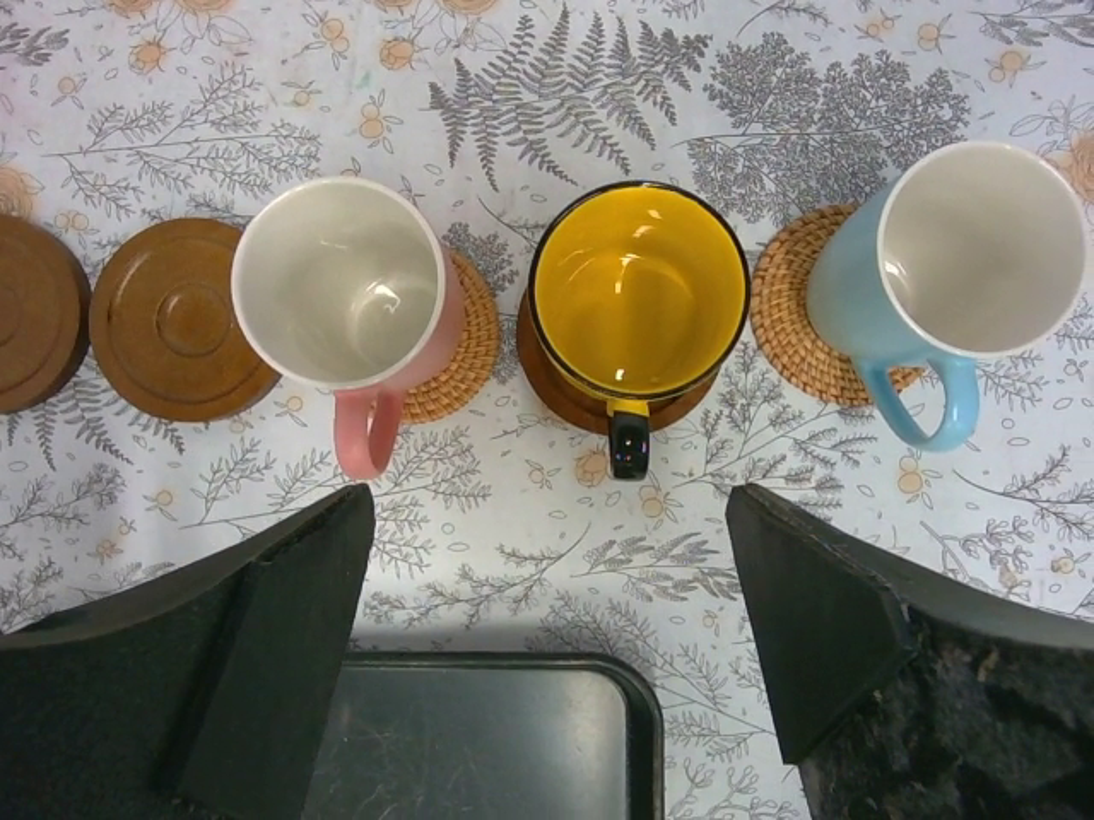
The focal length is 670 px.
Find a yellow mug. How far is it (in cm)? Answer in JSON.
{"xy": [640, 269], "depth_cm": 34.9}
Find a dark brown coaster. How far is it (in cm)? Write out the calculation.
Location: (43, 281)
Edges: (45, 231), (45, 398)
Size in pixels = 398 - 231 = 167 px
Physical size ≈ 9.0 cm
Depth = focal length · physical size / size in pixels = 670 · 9.0 / 167 = 36.1 cm
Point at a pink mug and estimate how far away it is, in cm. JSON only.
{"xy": [347, 298], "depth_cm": 34.0}
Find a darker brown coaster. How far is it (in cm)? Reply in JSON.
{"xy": [571, 405], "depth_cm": 34.9}
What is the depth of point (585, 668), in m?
0.345
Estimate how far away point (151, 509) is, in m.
0.360
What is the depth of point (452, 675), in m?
0.356
